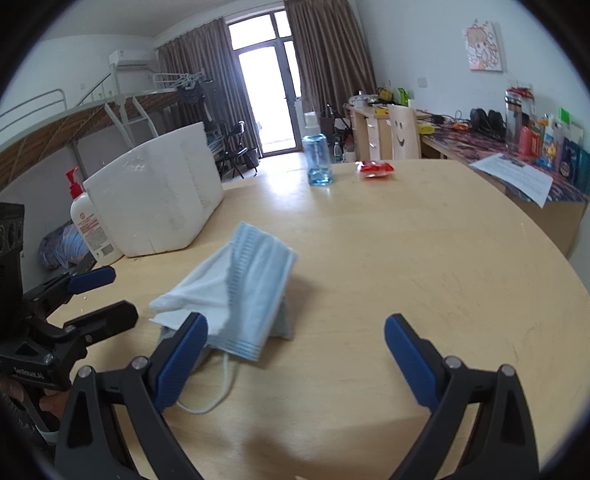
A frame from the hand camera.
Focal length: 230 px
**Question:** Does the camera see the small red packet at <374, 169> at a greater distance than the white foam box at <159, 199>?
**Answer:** Yes

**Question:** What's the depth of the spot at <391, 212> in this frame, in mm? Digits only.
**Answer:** 277

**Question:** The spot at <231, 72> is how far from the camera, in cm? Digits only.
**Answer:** 261

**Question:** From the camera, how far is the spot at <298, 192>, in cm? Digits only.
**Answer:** 38

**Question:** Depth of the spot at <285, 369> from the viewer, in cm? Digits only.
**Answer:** 15

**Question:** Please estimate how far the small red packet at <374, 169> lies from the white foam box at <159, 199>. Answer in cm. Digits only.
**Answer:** 34

